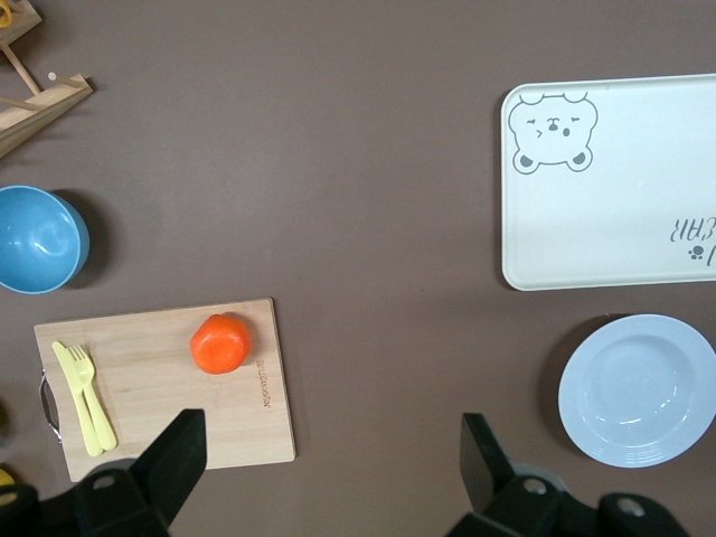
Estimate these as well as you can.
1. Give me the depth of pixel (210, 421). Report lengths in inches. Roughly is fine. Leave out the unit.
24
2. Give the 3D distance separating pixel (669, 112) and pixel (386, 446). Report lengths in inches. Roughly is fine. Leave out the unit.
23
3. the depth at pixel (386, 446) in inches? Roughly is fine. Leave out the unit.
25
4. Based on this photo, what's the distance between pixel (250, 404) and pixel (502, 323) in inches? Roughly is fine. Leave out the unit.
15
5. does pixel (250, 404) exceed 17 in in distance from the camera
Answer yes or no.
Yes
